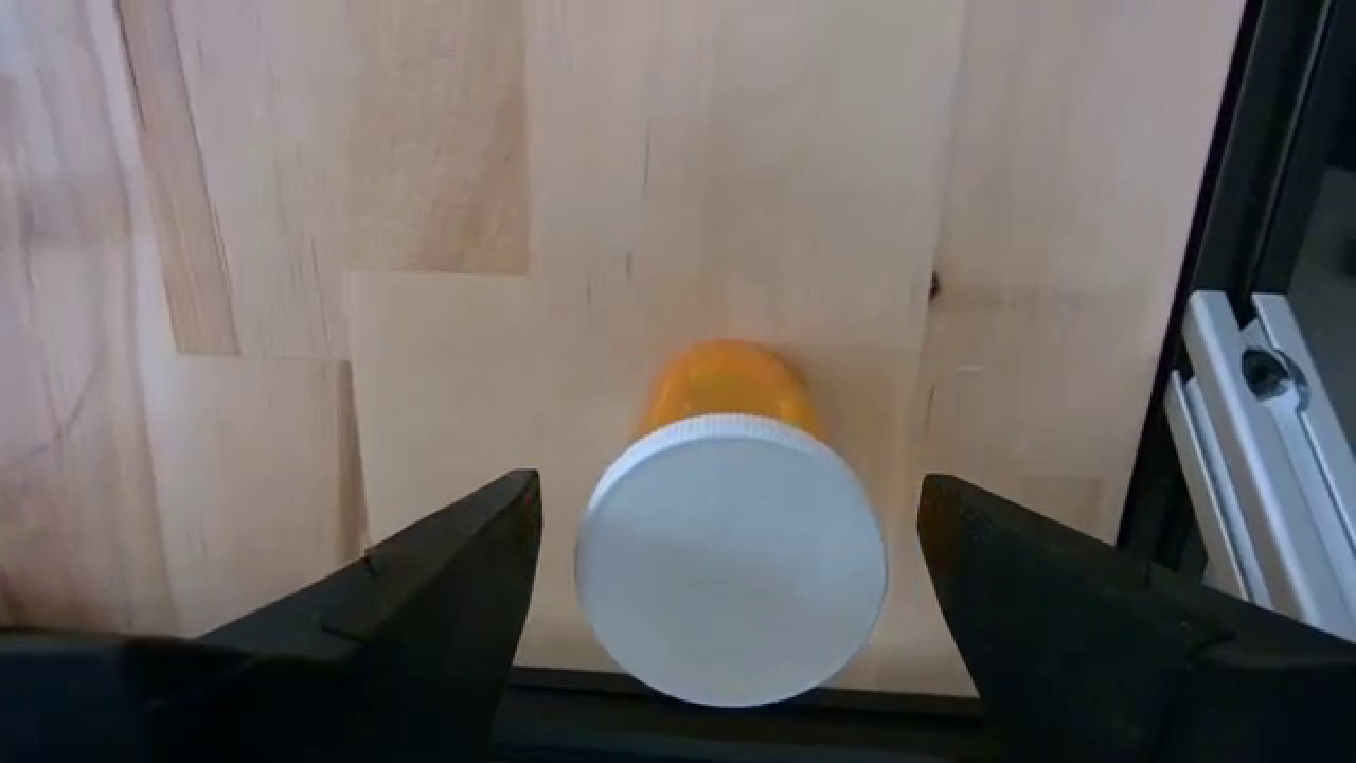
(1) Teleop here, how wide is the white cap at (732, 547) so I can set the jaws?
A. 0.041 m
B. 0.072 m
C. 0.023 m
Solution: A
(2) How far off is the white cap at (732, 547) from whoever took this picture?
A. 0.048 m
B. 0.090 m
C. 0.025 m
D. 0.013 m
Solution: B
